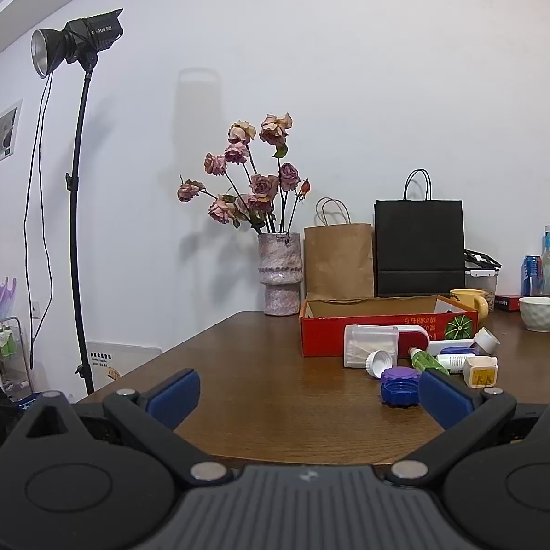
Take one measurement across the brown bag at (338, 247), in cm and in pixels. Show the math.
True span ~ 20.7 cm
Endpoints: (304, 249), (372, 247)
Span in pixels = sqrt((372 - 304)**2 + (249 - 247)**2) = 68 px
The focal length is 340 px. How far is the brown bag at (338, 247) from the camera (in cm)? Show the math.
Depth = focal length * true span / span in pixels = 340 * 20.7 / 68 = 103.5 cm
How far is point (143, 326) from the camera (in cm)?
120.1
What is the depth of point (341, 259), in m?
1.000
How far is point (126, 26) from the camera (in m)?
1.090
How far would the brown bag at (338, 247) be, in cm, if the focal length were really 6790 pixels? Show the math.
Depth = focal length * true span / span in pixels = 6790 * 20.7 / 68 = 2067.0 cm
